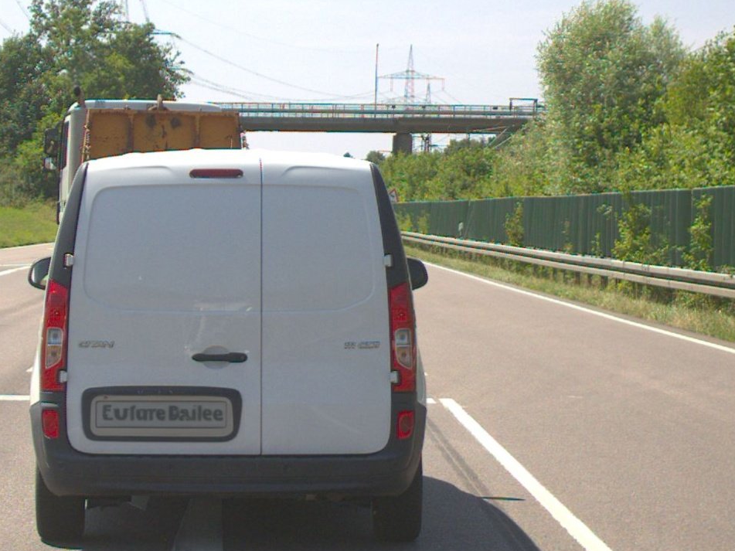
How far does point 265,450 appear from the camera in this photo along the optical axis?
1135 centimetres

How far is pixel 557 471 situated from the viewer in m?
15.6

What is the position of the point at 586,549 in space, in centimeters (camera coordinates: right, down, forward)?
(99, 123, 1205)

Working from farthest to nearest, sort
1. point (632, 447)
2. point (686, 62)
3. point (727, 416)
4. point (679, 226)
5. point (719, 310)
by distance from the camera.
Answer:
point (686, 62), point (679, 226), point (719, 310), point (727, 416), point (632, 447)

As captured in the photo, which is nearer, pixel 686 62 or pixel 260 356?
pixel 260 356

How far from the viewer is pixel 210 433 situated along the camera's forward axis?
11.3m

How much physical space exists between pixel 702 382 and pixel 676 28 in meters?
50.8

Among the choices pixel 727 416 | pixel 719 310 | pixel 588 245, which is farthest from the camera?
pixel 588 245

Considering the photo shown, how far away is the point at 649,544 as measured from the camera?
12.3 metres

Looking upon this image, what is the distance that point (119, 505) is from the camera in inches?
463

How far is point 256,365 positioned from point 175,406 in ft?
1.35

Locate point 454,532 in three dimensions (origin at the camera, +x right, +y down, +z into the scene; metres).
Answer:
(0.41, 1.21, 12.61)

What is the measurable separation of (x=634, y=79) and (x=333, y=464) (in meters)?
60.2

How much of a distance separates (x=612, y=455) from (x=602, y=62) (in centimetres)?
5589

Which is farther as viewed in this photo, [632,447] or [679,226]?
[679,226]

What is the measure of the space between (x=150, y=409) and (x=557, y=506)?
10.2 feet

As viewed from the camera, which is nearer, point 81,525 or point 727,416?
point 81,525

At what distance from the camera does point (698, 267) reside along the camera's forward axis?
131 feet

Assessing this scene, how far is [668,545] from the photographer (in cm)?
1229

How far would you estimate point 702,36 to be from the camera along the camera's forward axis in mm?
73450

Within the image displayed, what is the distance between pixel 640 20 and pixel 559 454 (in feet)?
186

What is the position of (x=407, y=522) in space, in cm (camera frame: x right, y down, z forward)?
(18, 108, 1172)

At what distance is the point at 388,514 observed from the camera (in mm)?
12045
